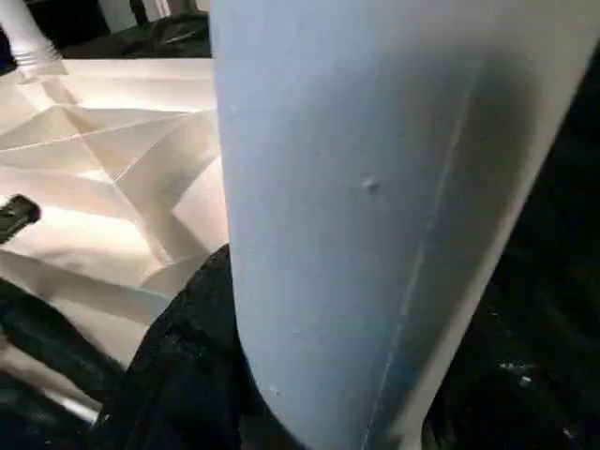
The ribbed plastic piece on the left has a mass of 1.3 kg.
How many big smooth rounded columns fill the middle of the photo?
One
Q: distance between the surface at (319, 382) and the leg near (375, 206), in centimeters?
3.6
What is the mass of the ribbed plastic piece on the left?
1.3 kg
Camera-to-surface at (147, 365) range, in centimeters?
6.2
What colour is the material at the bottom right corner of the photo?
Black
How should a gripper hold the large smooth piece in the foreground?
Firmly around its two sides
what is distance of the leg near (375, 206) to the camera
(in centimeters)
5.0
